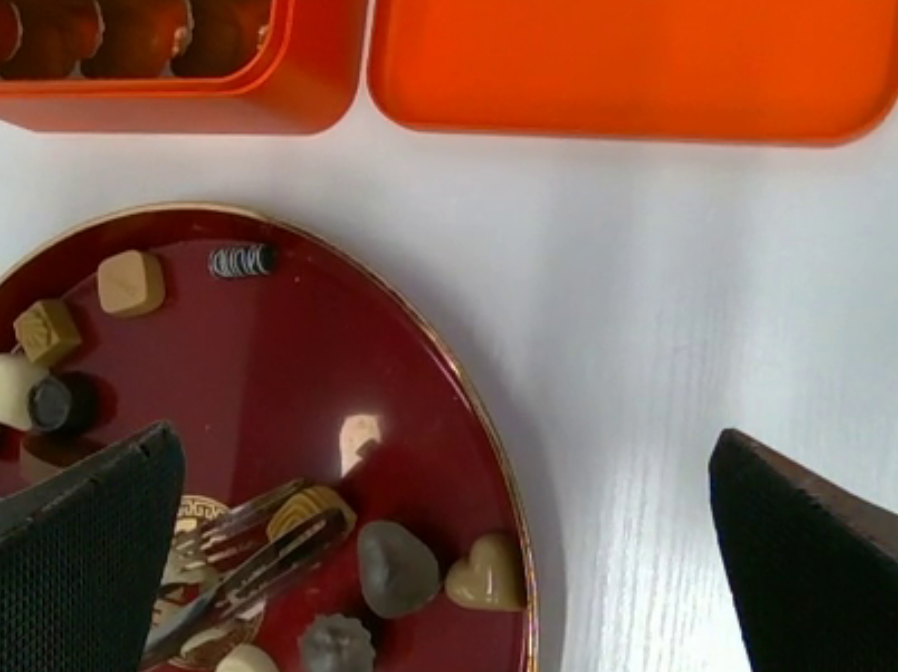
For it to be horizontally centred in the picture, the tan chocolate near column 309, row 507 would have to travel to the right.
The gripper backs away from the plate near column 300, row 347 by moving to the right.
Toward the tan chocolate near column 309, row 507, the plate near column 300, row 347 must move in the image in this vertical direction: down.
